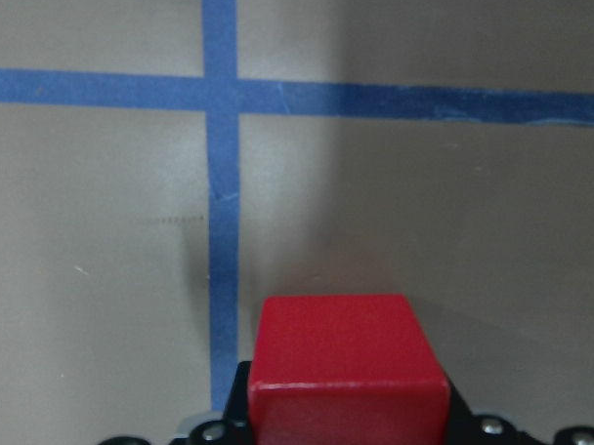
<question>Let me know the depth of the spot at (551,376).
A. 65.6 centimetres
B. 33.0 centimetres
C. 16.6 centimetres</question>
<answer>C. 16.6 centimetres</answer>
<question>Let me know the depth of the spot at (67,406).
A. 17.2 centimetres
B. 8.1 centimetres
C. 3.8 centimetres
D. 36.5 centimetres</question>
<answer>A. 17.2 centimetres</answer>
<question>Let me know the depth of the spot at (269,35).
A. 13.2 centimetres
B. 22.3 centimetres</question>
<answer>A. 13.2 centimetres</answer>
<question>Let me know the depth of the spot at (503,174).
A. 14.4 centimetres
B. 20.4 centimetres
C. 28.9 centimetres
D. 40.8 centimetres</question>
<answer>A. 14.4 centimetres</answer>
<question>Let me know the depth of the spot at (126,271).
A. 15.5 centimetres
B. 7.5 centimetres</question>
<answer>A. 15.5 centimetres</answer>
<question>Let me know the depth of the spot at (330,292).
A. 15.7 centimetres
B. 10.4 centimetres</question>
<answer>A. 15.7 centimetres</answer>
